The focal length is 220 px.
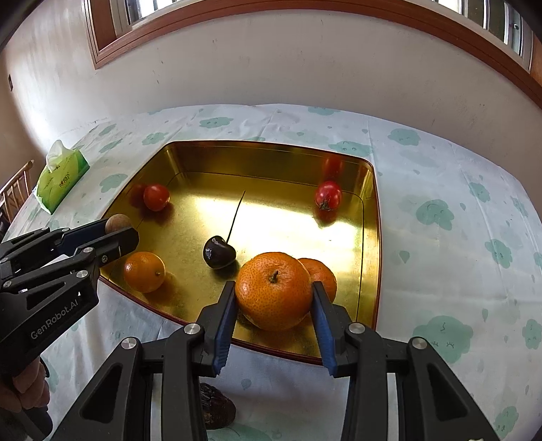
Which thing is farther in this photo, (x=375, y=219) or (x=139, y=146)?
(x=139, y=146)

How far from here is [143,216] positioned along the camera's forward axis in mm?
223

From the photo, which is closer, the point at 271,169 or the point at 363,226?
the point at 363,226

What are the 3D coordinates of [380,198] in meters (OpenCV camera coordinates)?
(0.123, -0.025, 0.222)

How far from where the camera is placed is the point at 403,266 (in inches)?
6.64

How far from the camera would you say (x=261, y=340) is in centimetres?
14.1

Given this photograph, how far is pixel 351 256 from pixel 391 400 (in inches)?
5.06

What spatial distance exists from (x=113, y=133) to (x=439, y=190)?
2.316 feet

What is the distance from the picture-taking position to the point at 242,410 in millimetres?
107

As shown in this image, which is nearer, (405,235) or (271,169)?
(405,235)

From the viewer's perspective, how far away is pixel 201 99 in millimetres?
546

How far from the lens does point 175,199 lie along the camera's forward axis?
240 millimetres

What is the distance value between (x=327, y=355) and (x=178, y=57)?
2.324ft

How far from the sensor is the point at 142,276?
147 millimetres

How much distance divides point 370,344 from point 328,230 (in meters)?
0.143

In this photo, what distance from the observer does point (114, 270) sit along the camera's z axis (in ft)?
0.595

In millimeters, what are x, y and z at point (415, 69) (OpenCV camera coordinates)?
(320, -346, 318)

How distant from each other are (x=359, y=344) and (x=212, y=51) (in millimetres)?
638

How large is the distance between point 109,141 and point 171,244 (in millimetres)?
420

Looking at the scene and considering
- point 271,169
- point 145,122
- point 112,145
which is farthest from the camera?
point 145,122

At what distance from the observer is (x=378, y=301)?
10.5cm

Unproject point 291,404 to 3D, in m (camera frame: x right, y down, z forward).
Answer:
(0.013, 0.125, 0.108)

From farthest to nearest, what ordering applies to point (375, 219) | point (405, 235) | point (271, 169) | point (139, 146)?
point (139, 146) > point (271, 169) > point (405, 235) > point (375, 219)
